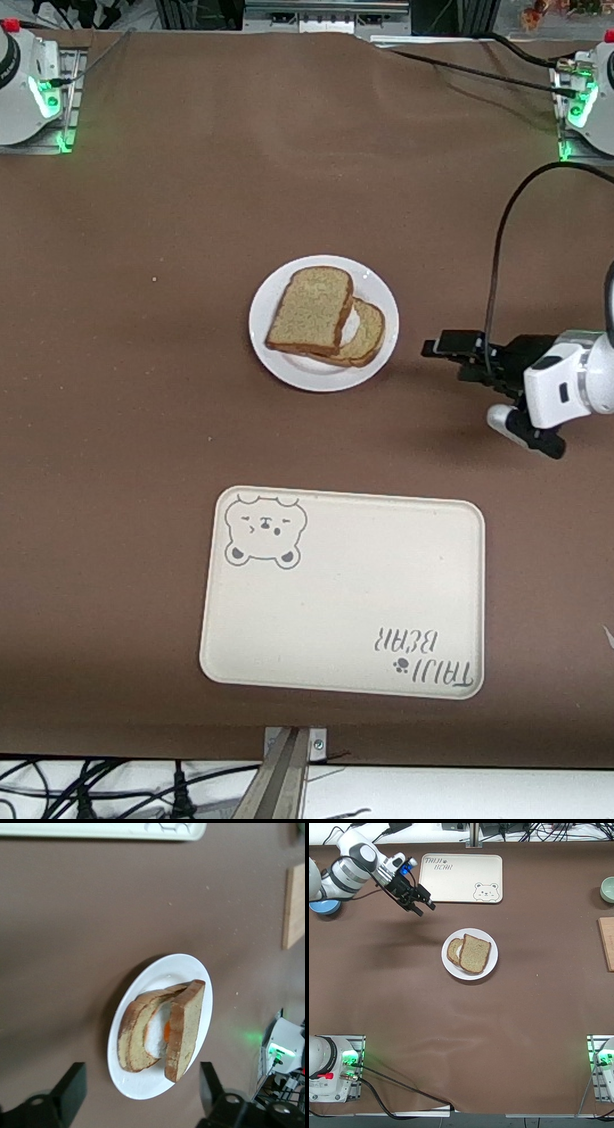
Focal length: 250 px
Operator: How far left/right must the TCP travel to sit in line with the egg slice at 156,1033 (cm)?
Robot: Right: 0.8 cm.
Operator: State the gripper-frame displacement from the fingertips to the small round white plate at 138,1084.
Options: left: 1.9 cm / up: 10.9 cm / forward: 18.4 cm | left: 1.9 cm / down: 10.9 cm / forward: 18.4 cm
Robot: left: 1.9 cm / down: 10.9 cm / forward: 18.4 cm
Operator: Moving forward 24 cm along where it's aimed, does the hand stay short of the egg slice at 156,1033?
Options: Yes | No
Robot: No
